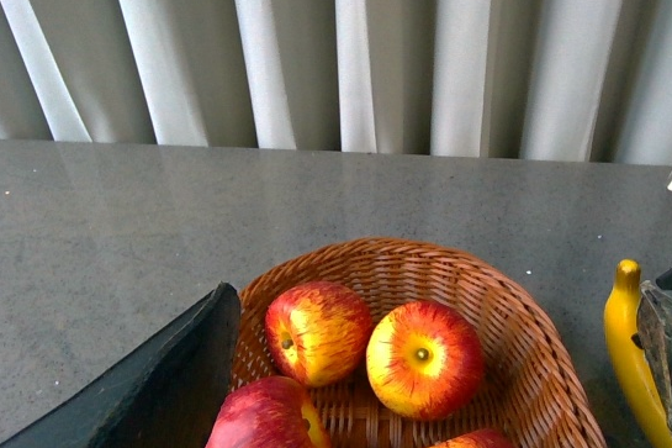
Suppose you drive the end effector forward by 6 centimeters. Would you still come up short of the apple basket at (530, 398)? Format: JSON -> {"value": true}
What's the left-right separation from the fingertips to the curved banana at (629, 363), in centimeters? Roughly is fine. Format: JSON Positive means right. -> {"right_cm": 16}
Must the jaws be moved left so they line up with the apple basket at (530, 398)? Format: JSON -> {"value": false}
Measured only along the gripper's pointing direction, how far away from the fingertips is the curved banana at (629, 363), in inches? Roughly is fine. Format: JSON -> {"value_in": 6}
